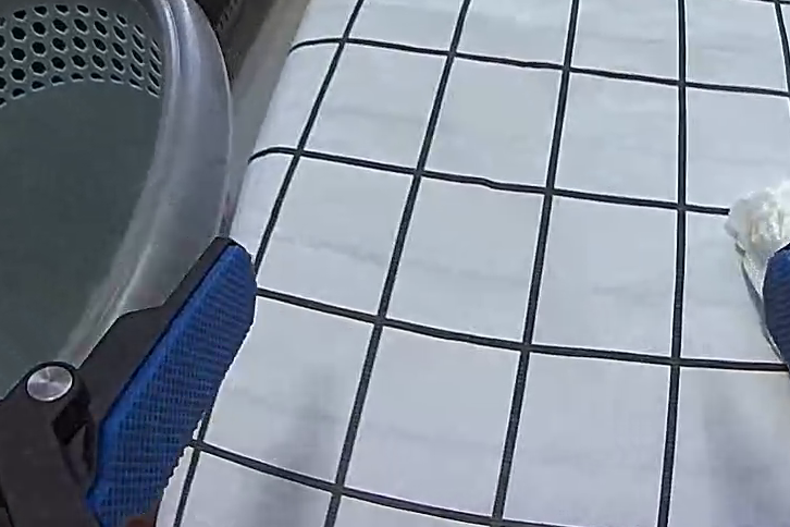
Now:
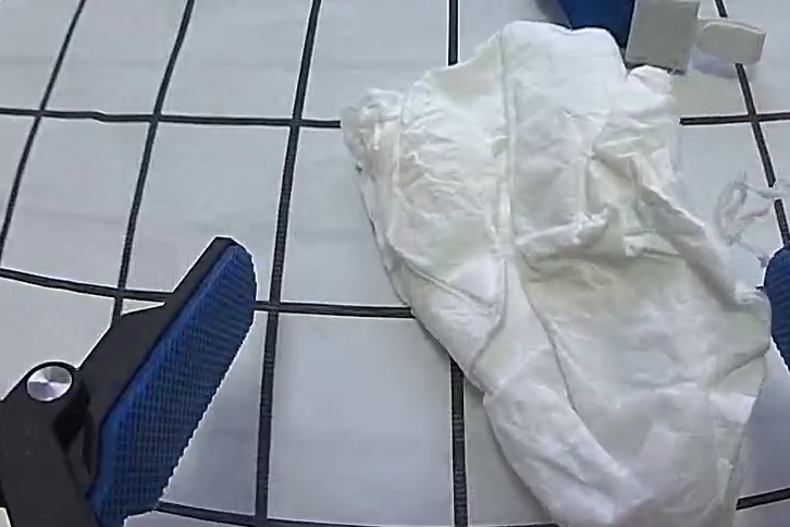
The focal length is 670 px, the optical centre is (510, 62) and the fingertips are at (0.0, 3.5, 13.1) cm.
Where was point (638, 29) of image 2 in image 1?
out of view
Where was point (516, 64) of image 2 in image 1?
out of view
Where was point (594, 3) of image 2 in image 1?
out of view
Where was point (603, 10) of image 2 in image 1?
out of view
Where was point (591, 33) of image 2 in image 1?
out of view
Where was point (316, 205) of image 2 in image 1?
[703, 278]
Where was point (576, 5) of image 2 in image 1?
out of view
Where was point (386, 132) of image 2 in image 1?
[786, 225]
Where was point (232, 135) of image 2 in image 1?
[622, 212]
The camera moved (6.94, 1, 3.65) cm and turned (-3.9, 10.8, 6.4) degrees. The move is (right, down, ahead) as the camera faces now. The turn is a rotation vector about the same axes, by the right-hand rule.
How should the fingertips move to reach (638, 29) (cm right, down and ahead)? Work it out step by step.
In image 1: out of view, so can't triangulate
Depth ≈ 16.9 cm
Right of the camera = (x − centre x) × depth / focal length = (638 − 510) × 16.9 / 670 = 3.2 cm
Down from the camera = (y − centre y) × depth / focal length = (29 − 62) × 16.9 / 670 = -0.8 cm
From the fingertips = (right, down, depth) − fingertips = (3.2, -0.8, 16.9) − (0.0, 3.5, 13.1) = (3.2, -4.3, 3.8) cm
Is that point where the fingertips would close? no
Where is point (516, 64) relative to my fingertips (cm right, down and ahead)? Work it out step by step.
In image 1: out of view, so can't triangulate
Depth ≈ 13.9 cm
Right of the camera = (x − centre x) × depth / focal length = (516 − 510) × 13.9 / 670 = 0.1 cm
Down from the camera = (y − centre y) × depth / focal length = (64 − 62) × 13.9 / 670 = 0.0 cm
From the fingertips = (right, down, depth) − fingertips = (0.1, 0.0, 13.9) − (0.0, 3.5, 13.1) = (0.1, -3.5, 0.8) cm
Is that point where the fingertips would close? no
